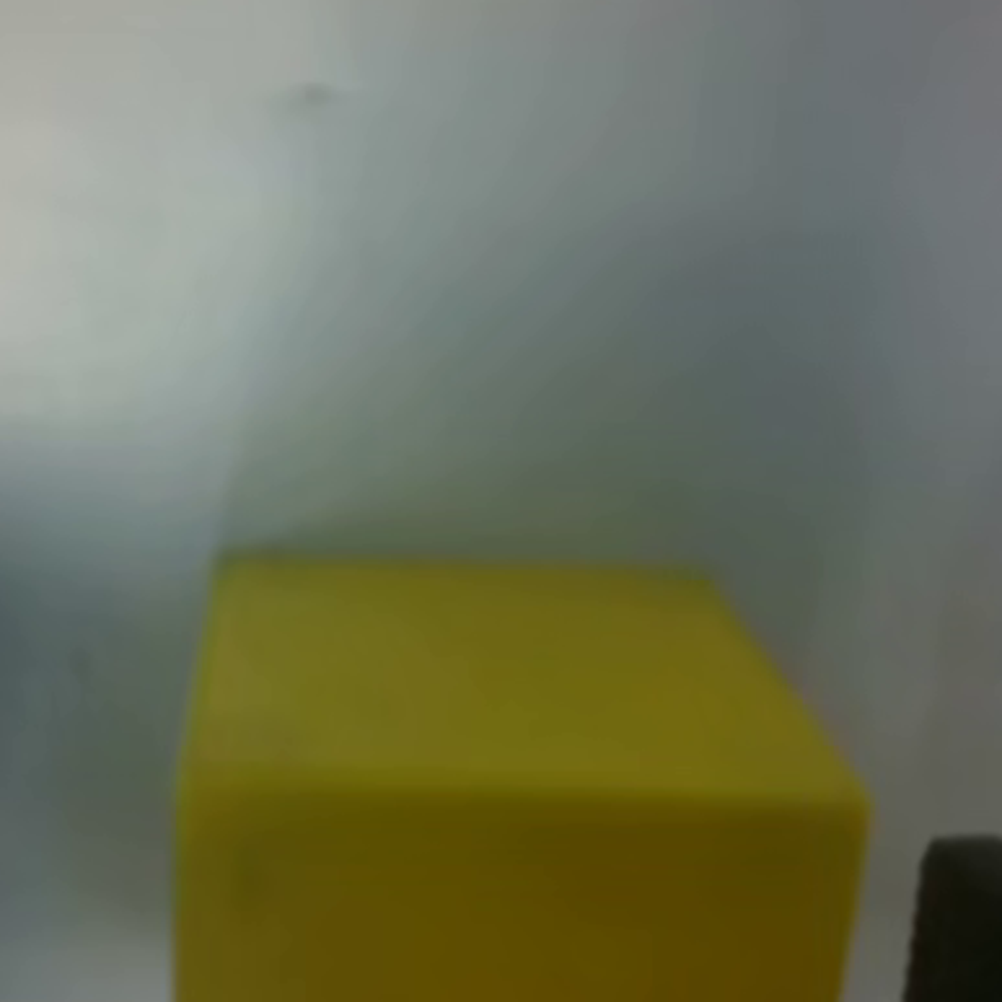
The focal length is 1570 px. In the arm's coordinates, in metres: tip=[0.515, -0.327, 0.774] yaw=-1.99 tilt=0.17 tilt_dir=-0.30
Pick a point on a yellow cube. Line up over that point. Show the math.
Yellow cube: at (501, 853)
Going straight down, the gripper lands at: (343, 933)
Error right in the picture ≈ 0.007 m
Error up in the picture ≈ 0.018 m
Picture right, in the arm's axes = (cos(yaw), sin(yaw)) = (cos(-1.99), sin(-1.99)) = (-0.407, -0.913)
Picture up, in the arm's axes = (-sin(yaw), cos(yaw)) = (0.913, -0.407)
Move = error right × picture right + error up × picture up = 0.007 × (-0.407, -0.913) + 0.018 × (0.913, -0.407) = (0.014, -0.014) m
Target = tip + move = (0.515, -0.327) + (0.014, -0.014) = (0.529, -0.341) m
Distance to move = √(0.014² + (-0.014)²) = 0.01980 m
Lined up before moving (within 0.02 m)? 0.01980 < 0.02, so yes
